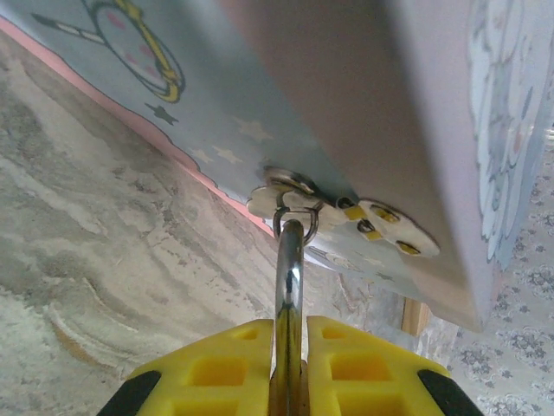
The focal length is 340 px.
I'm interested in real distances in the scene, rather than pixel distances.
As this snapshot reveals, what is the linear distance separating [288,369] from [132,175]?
2.35 inches

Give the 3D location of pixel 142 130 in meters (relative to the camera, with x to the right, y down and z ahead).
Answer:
(-0.033, -0.019, 0.081)

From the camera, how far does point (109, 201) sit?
0.273ft

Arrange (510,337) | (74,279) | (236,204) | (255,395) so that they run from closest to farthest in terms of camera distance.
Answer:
1. (255,395)
2. (74,279)
3. (236,204)
4. (510,337)

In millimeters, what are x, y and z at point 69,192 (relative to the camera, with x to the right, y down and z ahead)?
(-48, -4, 76)

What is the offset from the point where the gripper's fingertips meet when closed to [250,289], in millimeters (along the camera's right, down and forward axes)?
(-13, -4, 38)

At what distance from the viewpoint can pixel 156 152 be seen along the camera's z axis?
0.090 m

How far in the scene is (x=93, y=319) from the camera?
3.40 inches

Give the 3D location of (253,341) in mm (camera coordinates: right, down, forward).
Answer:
(-6, 29, 74)

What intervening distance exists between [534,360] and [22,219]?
2.379ft

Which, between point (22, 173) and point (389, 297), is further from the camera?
point (389, 297)

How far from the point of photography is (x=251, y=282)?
0.131m

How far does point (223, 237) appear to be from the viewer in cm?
11.5

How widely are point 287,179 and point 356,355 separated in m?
0.038

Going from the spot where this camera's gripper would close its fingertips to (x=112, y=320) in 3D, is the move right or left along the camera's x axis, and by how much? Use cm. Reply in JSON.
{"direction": "left", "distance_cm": 4.7}

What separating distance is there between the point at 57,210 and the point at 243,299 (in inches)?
2.89

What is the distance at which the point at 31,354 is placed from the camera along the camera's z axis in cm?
7.7

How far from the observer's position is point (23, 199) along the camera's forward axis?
70 millimetres

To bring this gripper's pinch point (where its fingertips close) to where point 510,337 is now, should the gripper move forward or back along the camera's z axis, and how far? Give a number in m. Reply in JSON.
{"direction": "forward", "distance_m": 0.493}

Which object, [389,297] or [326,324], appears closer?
[326,324]

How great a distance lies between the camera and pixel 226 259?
11.8cm

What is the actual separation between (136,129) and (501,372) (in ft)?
2.318

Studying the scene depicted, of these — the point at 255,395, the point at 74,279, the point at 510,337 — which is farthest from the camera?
the point at 510,337

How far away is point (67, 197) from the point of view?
0.076 m

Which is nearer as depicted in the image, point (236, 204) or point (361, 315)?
point (236, 204)

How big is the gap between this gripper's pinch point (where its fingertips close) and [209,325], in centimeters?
3.7

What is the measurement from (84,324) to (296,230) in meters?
0.060
